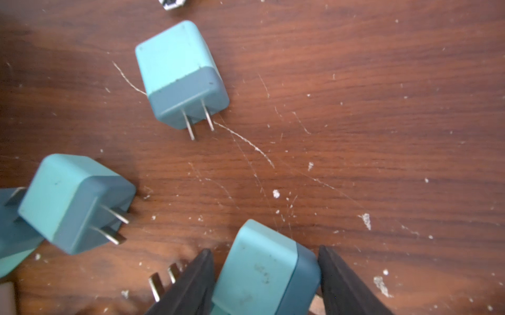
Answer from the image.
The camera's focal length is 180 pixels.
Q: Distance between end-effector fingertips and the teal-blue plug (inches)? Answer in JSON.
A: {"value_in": 0.6}
